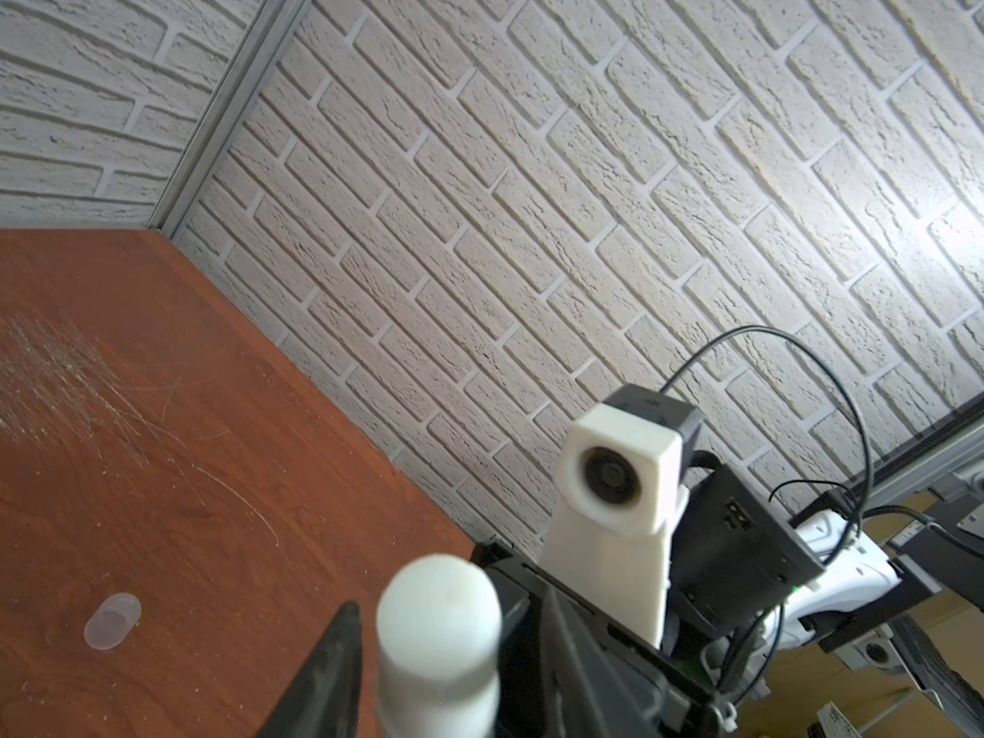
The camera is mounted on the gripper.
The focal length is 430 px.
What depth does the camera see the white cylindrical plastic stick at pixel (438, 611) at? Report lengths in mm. 68
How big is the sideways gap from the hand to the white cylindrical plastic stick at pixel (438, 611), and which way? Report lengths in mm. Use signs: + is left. +2
